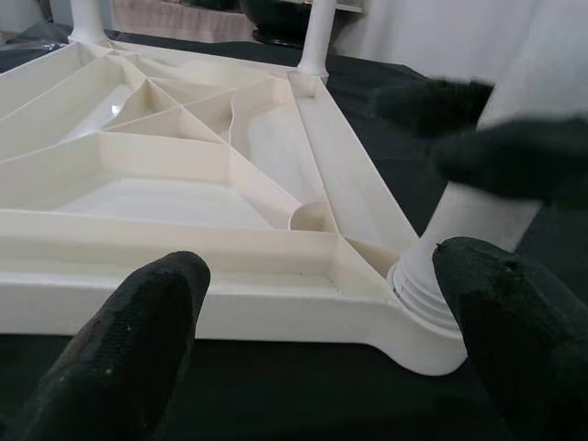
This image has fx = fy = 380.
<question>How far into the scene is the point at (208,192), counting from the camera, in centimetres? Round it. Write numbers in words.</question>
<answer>twenty-nine centimetres</answer>
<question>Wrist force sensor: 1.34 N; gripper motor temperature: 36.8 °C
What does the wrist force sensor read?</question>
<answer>1.34 N</answer>
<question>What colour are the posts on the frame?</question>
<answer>The posts are white.</answer>
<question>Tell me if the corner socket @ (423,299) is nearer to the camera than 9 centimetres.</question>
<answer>no</answer>
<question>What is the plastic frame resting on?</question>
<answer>The plastic frame is resting on a dark surface.</answer>
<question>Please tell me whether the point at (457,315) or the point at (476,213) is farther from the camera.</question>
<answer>the point at (476,213)</answer>
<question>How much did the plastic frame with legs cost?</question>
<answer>I can't tell its price from the photo.</answer>
